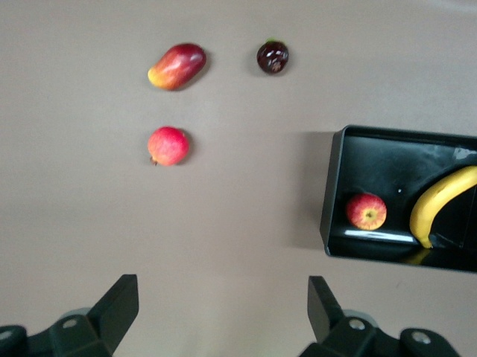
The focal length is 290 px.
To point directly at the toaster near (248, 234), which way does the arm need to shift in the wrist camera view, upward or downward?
This photo doesn't show any toaster.
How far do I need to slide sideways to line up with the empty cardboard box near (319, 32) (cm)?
I don't see any empty cardboard box in this image.
